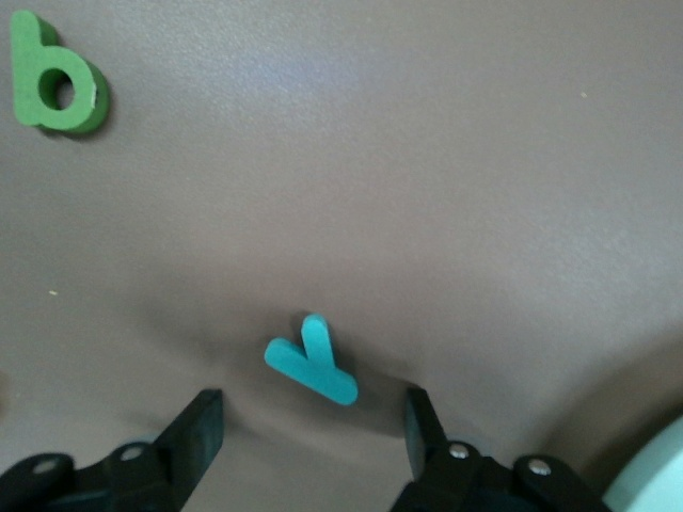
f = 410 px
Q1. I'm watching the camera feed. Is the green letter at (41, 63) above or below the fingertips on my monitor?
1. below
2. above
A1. 2.

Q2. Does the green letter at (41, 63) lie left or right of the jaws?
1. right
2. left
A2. 2.

